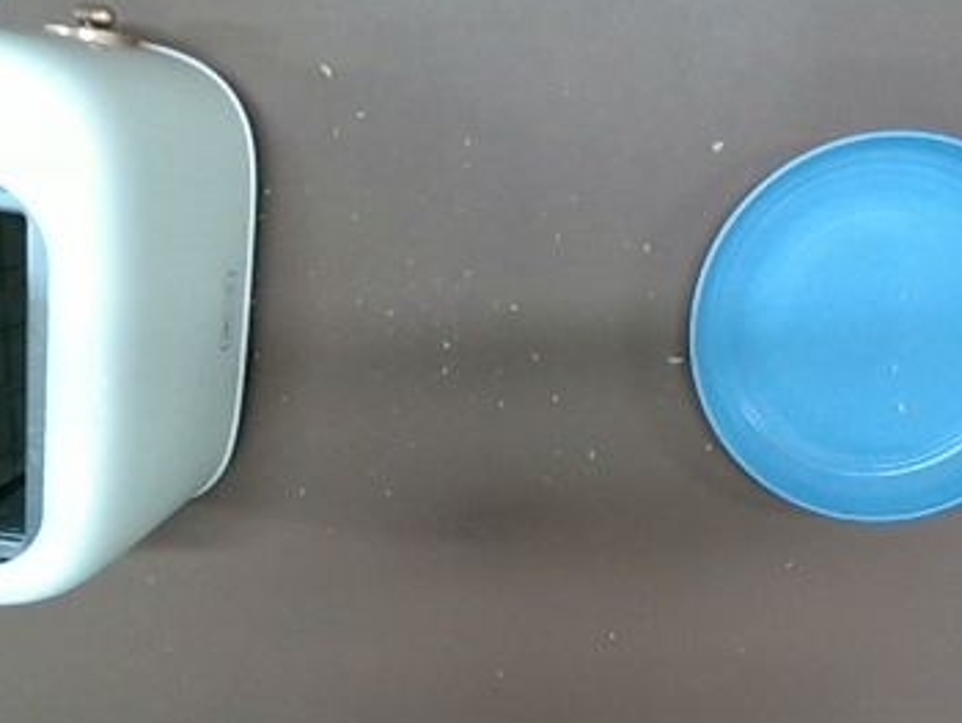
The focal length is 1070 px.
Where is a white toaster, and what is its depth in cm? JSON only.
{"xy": [72, 174], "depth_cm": 38.0}
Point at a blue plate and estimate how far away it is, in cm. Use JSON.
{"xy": [891, 290], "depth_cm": 54.4}
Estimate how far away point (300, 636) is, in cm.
60.1
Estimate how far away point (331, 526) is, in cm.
58.4
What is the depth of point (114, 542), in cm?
43.9
